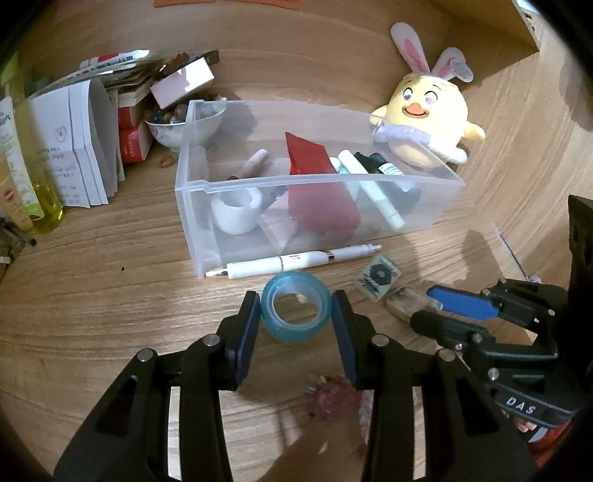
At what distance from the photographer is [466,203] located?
325 millimetres

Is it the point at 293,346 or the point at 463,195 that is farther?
the point at 463,195

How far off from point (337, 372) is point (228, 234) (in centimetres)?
10.9

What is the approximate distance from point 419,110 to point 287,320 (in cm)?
35.5

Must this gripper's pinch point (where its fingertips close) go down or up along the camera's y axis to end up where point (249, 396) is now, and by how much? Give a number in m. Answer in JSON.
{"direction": "down", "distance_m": 0.054}

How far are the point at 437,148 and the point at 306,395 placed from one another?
34.2 cm

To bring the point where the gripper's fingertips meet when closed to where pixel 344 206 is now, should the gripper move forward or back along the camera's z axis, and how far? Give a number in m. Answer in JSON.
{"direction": "forward", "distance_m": 0.020}

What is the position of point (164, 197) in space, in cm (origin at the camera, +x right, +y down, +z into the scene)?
(-13.0, -4.2, 19.6)

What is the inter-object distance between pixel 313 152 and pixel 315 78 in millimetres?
182

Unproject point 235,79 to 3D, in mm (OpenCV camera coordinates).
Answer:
(-90, -238, 267)

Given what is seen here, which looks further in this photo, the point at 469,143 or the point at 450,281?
the point at 469,143

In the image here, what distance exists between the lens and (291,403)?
106 millimetres

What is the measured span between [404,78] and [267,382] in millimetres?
468

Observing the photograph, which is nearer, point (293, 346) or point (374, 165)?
point (293, 346)

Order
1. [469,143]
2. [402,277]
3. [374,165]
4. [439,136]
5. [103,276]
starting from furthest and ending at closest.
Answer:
[469,143]
[439,136]
[374,165]
[402,277]
[103,276]

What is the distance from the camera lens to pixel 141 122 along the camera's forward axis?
19.0 centimetres

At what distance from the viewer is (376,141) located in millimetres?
302

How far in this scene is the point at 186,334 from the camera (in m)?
0.12

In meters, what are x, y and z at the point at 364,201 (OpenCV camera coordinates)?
(0.048, -0.027, 0.154)

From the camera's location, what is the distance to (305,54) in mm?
268

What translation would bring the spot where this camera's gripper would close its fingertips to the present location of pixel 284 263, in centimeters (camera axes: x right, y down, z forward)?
(-0.8, -1.8, 3.1)

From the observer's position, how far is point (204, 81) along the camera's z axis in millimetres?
200

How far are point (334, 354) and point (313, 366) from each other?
0.053 feet

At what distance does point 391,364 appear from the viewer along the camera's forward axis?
6.3cm

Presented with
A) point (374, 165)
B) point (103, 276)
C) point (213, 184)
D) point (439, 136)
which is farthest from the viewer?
point (439, 136)

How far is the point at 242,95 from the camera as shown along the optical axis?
0.29m

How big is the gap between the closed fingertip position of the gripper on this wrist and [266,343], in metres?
0.04
